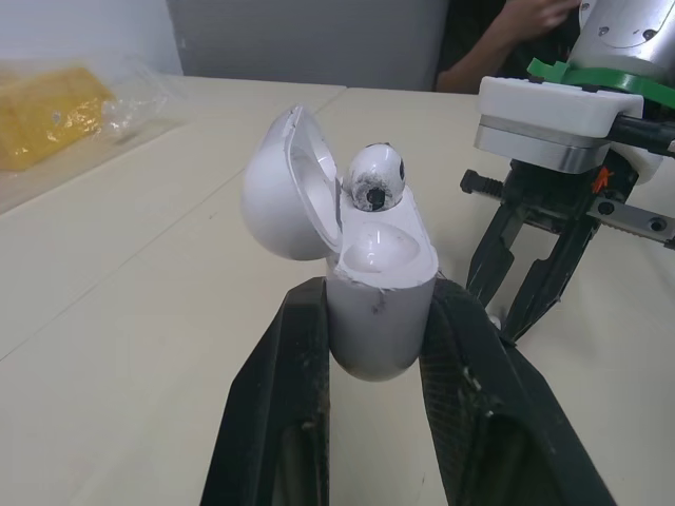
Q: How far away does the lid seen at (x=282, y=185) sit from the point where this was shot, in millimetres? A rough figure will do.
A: 69 mm, roughly.
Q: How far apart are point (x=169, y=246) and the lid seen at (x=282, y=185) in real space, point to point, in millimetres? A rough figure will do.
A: Roughly 263 mm.
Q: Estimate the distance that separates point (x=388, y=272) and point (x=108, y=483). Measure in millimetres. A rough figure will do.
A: approx 161 mm
